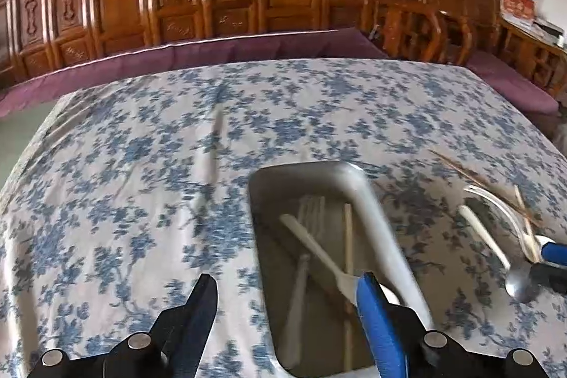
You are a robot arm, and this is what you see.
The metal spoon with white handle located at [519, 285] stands 0.027 m high.
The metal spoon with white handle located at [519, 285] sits 0.261 m from the camera.
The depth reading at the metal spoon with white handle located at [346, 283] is 0.273 m.
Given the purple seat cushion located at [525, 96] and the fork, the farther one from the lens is the purple seat cushion.
